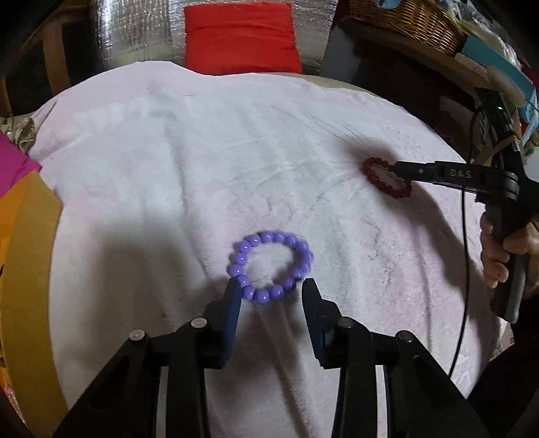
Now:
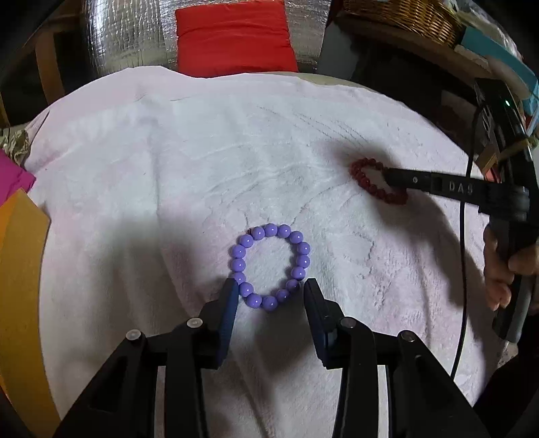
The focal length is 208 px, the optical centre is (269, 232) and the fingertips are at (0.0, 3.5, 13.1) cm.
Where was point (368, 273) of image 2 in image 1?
[375, 255]
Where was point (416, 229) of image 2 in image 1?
[417, 220]
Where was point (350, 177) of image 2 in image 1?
[359, 172]
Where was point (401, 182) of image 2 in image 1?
[407, 172]
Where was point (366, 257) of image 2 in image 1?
[372, 242]
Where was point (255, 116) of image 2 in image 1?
[268, 114]
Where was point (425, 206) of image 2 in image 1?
[425, 203]
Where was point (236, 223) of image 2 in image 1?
[260, 207]
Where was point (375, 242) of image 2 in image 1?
[380, 229]
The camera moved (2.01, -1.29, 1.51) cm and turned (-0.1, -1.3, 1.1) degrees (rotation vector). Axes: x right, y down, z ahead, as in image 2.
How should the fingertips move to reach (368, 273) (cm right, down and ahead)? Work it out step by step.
Match in image 1: (375, 255)
Lens distortion: too large to triangulate
Depth ≈ 13.9 cm
Right of the camera ≈ 7.2 cm
Down from the camera ≈ 3.0 cm
From the fingertips = (right, down, depth) - fingertips = (7.2, 3.0, 13.9) - (0.0, 3.5, 13.1) = (7.2, -0.5, 0.8) cm
Would closing now pinch that exact spot? no
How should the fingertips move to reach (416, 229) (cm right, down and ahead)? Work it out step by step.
Match in image 1: (417, 220)
Lens distortion: too large to triangulate
Depth ≈ 16.5 cm
Right of the camera ≈ 14.2 cm
Down from the camera ≈ -0.3 cm
From the fingertips = (right, down, depth) - fingertips = (14.2, -0.3, 16.5) - (0.0, 3.5, 13.1) = (14.2, -3.8, 3.4) cm
Would closing now pinch that exact spot? no
